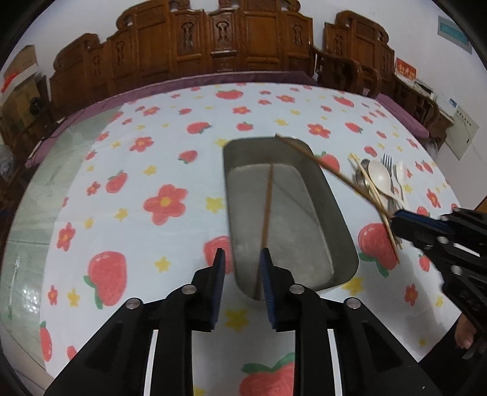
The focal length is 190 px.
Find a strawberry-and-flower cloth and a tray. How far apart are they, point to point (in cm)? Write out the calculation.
Strawberry-and-flower cloth: pixel (141, 219), depth ≈ 24.2 cm
Tray: pixel (310, 242), depth ≈ 22.2 cm
Gap in the image plane ≈ 23.3 cm
Depth gap = 24.2 − 22.2 = 2.0 cm
Distance = √(gap in the image plane² + depth gap²) = √(23.3² + 2.0²) = 23.4 cm
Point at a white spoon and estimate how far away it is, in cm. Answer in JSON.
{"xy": [379, 174], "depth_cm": 26.9}
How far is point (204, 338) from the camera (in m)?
0.159
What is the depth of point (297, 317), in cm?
6.4
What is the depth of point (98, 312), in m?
0.160
